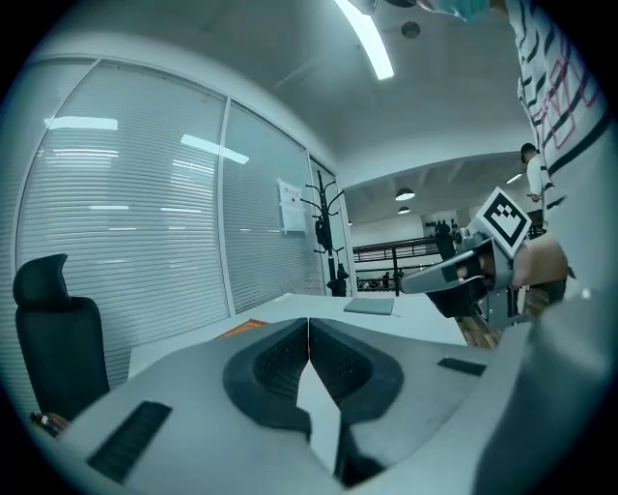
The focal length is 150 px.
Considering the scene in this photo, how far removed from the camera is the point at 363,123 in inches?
87.91

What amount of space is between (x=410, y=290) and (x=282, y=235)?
108.9cm

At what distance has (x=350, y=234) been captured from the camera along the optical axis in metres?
2.62

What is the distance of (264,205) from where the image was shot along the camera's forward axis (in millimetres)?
1064

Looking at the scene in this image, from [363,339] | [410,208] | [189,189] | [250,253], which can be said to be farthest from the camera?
[410,208]

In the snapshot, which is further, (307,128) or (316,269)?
(307,128)

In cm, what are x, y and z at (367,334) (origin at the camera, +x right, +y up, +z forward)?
(3.5, -5.0, 7.4)

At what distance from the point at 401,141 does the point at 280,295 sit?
2962 millimetres

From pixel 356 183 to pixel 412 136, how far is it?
130.7 cm

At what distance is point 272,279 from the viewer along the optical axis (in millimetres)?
1056

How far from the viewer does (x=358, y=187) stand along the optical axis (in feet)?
8.23

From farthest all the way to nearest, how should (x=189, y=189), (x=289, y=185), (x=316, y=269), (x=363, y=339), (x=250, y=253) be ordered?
(x=316, y=269)
(x=289, y=185)
(x=250, y=253)
(x=189, y=189)
(x=363, y=339)

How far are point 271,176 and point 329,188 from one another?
1.30m

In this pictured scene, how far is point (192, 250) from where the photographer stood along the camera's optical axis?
632 mm

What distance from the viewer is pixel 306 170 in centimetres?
162.0

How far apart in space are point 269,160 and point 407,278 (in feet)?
4.45

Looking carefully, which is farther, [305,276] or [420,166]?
[420,166]

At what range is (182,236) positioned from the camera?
592 mm

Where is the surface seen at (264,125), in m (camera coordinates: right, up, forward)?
(-0.410, 1.178, 1.117)

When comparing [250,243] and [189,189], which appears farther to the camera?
[250,243]

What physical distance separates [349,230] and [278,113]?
2077 mm

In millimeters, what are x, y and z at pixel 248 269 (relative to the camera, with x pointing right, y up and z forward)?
(-380, -133, 905)

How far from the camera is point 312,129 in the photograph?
6.361ft
